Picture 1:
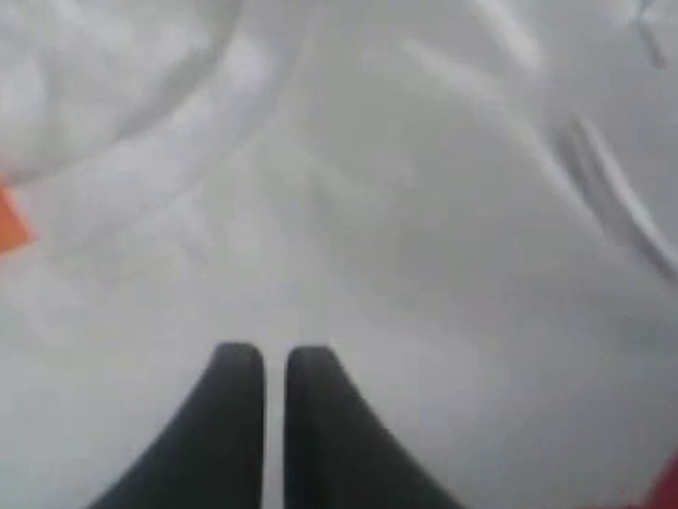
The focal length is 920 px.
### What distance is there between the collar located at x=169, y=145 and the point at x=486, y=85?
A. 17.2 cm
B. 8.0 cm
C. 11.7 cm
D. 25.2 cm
B.

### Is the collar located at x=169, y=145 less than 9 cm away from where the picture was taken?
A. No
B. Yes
A.

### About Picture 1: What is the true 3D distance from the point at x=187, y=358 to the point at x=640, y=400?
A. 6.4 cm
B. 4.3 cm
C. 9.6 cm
C.

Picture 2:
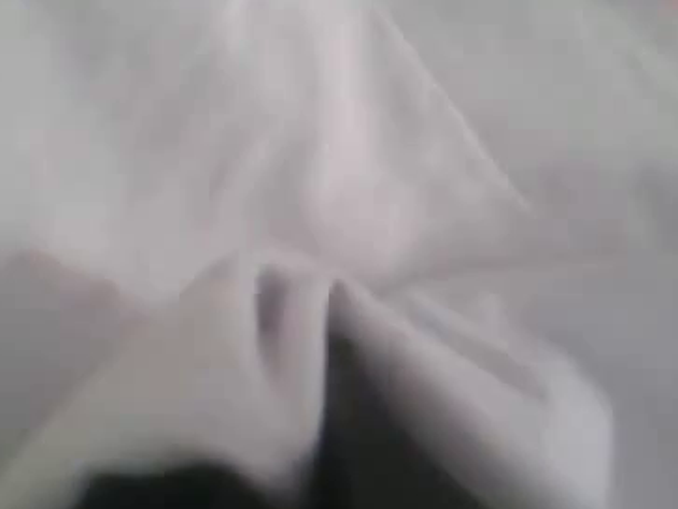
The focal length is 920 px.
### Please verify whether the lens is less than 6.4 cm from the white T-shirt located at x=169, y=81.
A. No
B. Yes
A.

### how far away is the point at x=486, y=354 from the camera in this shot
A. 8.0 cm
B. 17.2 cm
B.

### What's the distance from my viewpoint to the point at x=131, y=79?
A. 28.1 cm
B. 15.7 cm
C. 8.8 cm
B.

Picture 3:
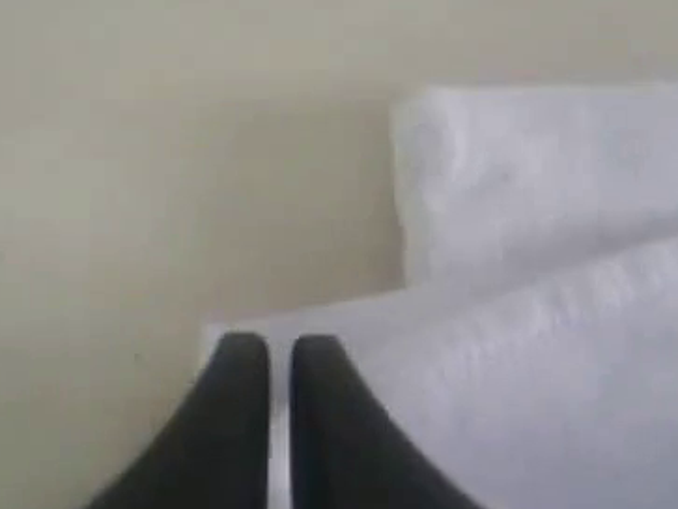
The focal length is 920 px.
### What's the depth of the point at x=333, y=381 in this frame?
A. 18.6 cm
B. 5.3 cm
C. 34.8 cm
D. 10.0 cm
D.

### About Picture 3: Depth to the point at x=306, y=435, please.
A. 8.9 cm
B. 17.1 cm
A.

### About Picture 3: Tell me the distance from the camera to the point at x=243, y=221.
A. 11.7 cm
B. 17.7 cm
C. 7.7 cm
B.

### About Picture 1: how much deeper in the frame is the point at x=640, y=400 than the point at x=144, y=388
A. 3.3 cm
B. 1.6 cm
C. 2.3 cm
A.

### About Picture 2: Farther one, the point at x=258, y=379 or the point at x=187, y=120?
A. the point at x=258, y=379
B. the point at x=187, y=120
B.

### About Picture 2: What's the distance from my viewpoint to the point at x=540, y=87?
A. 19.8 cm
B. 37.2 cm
A.

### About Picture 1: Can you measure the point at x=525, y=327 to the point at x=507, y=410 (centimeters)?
2.0 cm.

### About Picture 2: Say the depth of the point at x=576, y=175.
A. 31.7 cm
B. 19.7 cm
B.

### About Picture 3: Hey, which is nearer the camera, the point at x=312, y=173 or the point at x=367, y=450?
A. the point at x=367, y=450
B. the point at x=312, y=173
A.

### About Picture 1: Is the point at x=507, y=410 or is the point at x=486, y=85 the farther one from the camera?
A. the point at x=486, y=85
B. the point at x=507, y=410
A.

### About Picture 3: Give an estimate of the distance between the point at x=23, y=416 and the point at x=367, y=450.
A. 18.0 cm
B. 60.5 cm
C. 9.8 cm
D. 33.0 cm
C.

